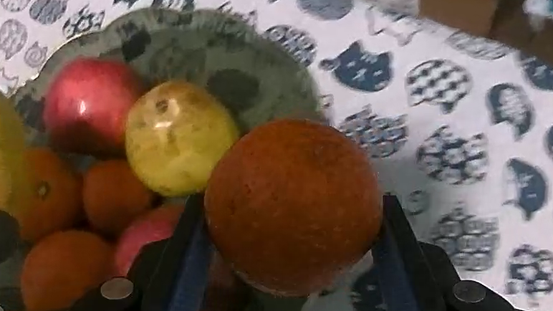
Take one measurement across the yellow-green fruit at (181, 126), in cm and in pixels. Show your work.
Actual size: about 5.9 cm
Edges: (144, 183), (206, 91)
Apparent size = sqrt((206 - 144)^2 + (183 - 91)^2) = 111 px
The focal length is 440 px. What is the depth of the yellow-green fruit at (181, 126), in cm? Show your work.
Distance = focal length * actual size / apparent size = 440 * 5.9 / 111 = 23.4 cm
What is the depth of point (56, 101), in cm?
24.4
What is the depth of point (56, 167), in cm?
24.7
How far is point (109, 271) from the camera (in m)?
0.209
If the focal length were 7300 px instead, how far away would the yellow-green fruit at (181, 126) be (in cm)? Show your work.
Distance = focal length * actual size / apparent size = 7300 * 5.9 / 111 = 388.0 cm
